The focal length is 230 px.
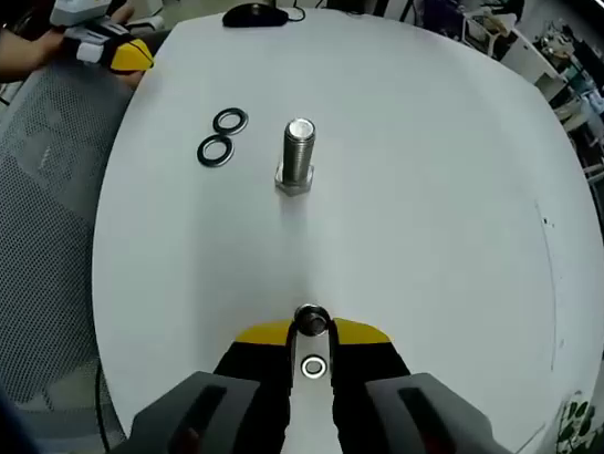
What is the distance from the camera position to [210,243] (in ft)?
0.566

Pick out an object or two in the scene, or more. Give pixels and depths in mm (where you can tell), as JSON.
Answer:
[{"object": "small metal washer", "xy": [312, 319]}, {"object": "white table", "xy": [433, 175], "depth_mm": 209}, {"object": "threaded stud", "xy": [298, 155], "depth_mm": 144}]

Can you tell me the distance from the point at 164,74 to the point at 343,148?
27.1cm

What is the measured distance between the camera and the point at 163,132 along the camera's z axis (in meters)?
0.200

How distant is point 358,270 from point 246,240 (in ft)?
0.296

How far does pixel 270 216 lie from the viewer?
183 mm

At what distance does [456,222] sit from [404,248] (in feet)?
0.236

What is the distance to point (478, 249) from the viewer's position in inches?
7.47

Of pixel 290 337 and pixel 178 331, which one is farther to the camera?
pixel 178 331

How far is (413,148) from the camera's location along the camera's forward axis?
0.217m

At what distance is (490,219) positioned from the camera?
0.202m

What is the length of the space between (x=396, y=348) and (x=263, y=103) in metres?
0.262

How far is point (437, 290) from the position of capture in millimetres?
175

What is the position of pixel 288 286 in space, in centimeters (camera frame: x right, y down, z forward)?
(-1.0, 4.4, 16.8)

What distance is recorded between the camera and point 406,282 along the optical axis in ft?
0.576

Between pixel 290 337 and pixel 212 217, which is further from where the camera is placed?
pixel 212 217

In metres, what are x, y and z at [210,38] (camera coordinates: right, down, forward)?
(-0.149, -0.303, 0.263)

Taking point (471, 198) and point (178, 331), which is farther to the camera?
point (471, 198)
